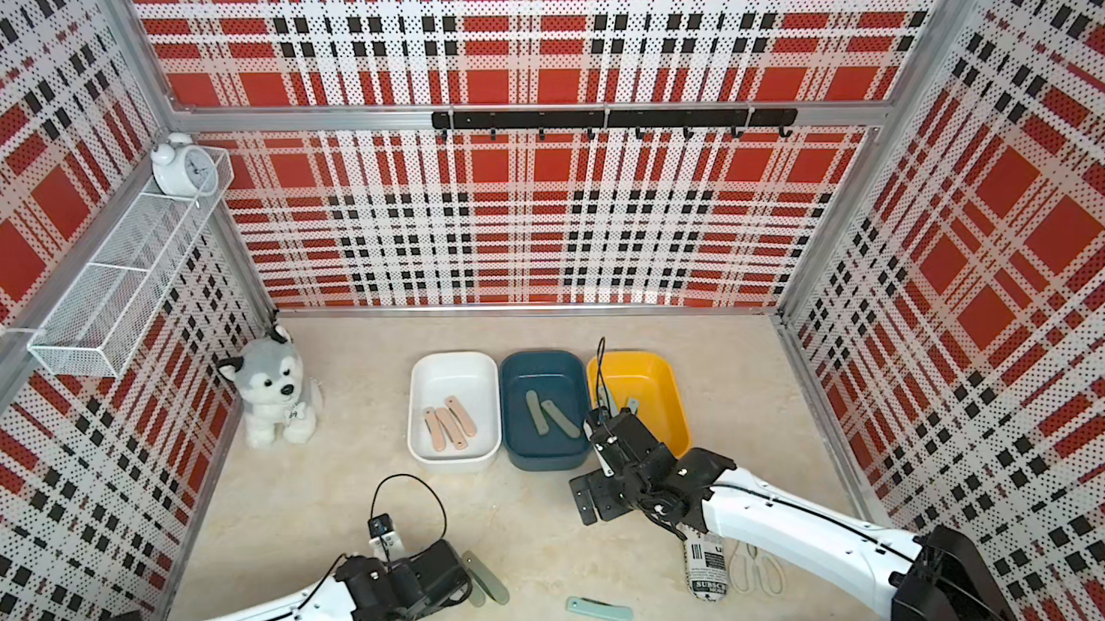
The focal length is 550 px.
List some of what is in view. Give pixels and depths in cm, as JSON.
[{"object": "olive knife", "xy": [572, 430], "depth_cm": 103.2}, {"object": "olive knife", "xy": [532, 399], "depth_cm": 107.6}]
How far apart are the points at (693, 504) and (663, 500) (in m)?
0.031
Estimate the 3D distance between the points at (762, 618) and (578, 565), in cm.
28.5
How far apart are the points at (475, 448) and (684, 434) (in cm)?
38.1
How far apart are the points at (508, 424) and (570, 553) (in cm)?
26.0
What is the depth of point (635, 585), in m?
0.861
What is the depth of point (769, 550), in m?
0.533
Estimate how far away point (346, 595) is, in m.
0.570
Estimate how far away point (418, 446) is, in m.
1.009
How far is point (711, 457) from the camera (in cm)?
60.6
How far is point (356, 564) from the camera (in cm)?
60.6
